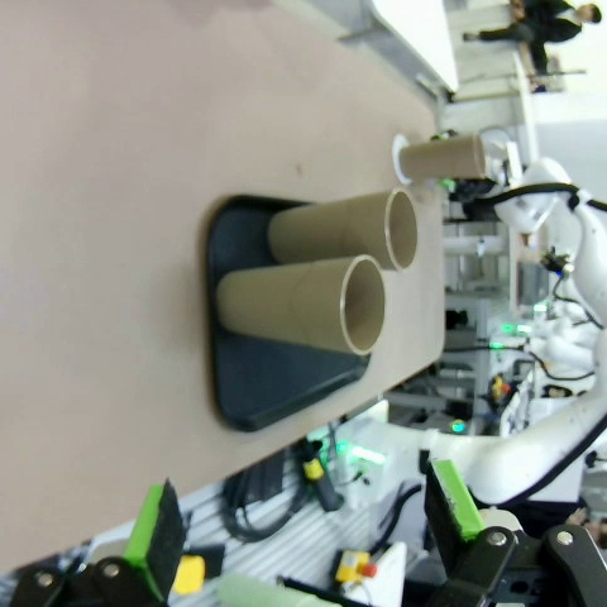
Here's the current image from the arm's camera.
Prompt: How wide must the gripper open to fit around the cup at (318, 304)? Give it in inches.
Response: 2.9 in.

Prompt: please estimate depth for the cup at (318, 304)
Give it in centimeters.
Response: 37.9 cm.

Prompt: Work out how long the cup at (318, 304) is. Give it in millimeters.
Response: 165 mm.

